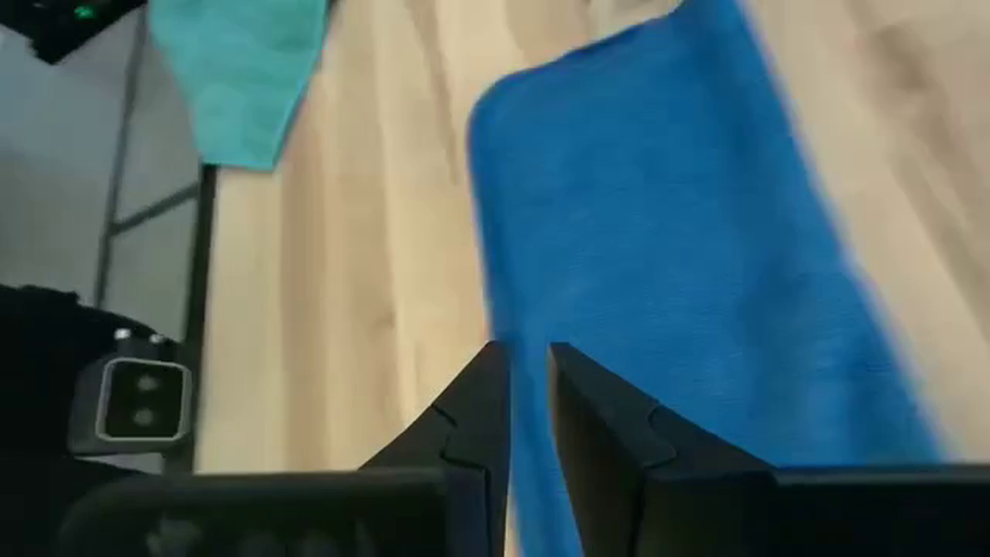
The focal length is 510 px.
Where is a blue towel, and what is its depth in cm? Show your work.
Position in the image: (665, 257)
Endpoints: (491, 313), (829, 225)
Size in pixels = sqrt((829 - 491)^2 + (313 - 225)^2) = 349 px
Physical size: about 13.9 cm
Depth = focal length * physical size / size in pixels = 510 * 13.9 / 349 = 20.3 cm
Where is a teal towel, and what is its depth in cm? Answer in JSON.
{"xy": [242, 45], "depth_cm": 36.9}
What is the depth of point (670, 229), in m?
0.209
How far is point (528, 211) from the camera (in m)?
0.241
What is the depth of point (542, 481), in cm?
20.1
